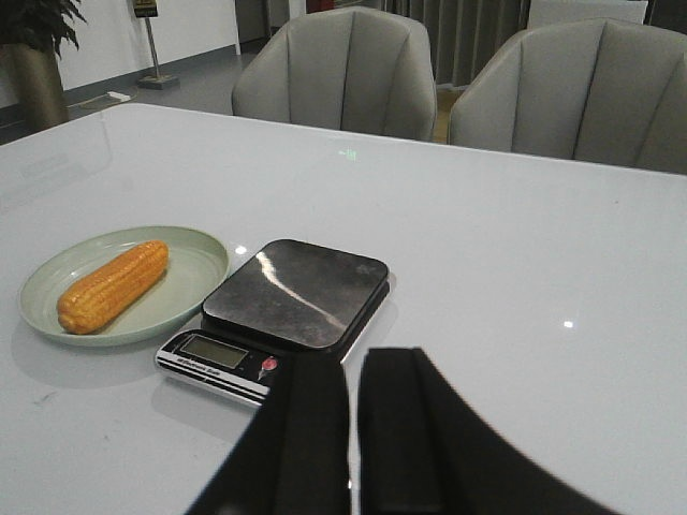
Placing a thin print of this photo face down on a lightbox and looking down through the paper, which side would the plate at 199,260 appear on: right or left?
1: right 2: left
=> 1
To move the corn farther from the frame's centre, would a right or left pan of the camera help?
1: right 2: left
=> 1
